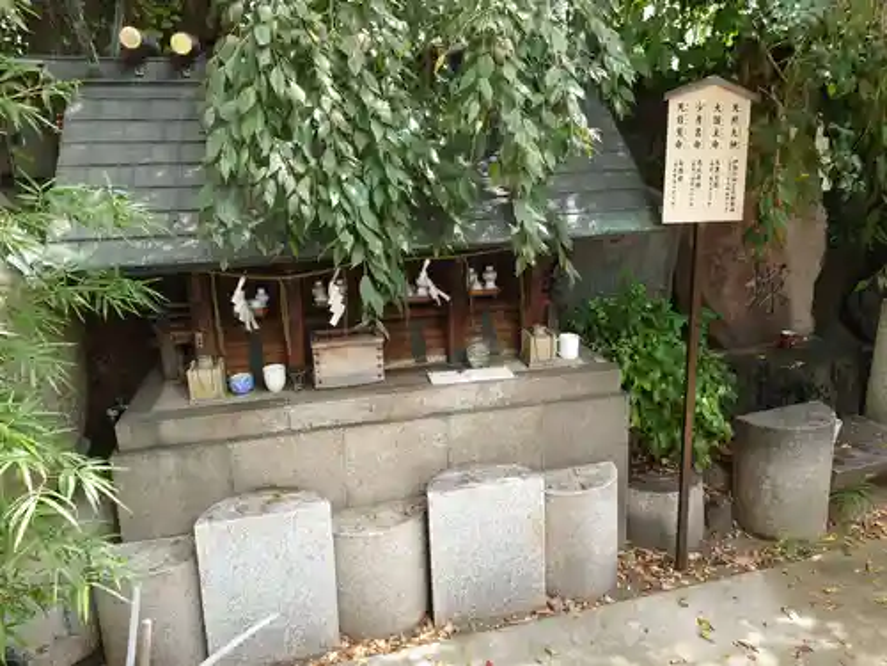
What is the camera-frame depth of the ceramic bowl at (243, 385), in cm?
425.0
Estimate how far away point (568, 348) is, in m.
4.793
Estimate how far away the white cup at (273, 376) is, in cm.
427.3
